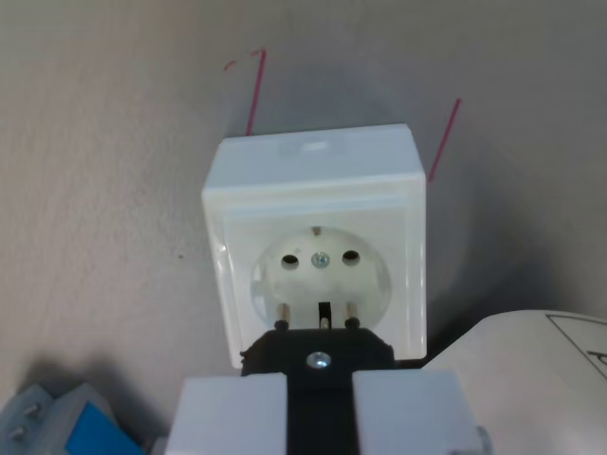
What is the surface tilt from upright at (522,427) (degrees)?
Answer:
82
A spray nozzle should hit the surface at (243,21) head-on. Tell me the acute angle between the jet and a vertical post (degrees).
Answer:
0
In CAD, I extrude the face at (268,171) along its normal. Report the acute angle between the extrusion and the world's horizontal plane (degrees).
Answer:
2
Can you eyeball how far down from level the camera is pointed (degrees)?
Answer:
65
